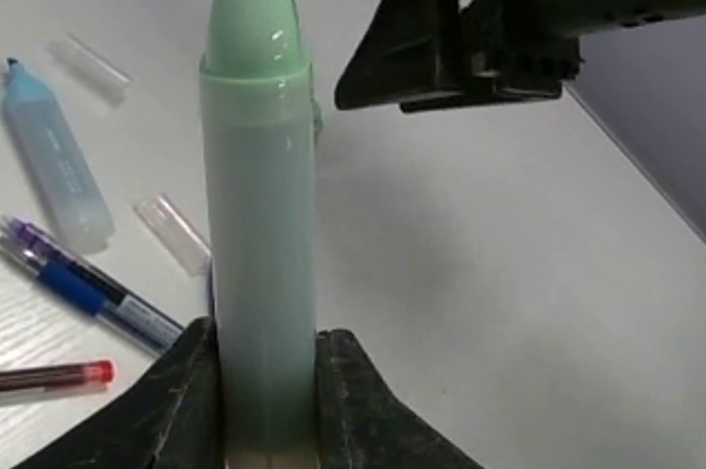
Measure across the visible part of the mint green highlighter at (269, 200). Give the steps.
Physical span ≈ 1.4 cm
Endpoints: (208, 202), (312, 200)
Apparent span = √((312 − 208)² + (202 − 200)²) = 104 px
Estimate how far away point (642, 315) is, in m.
0.575
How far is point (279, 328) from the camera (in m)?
0.118
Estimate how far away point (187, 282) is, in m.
0.400
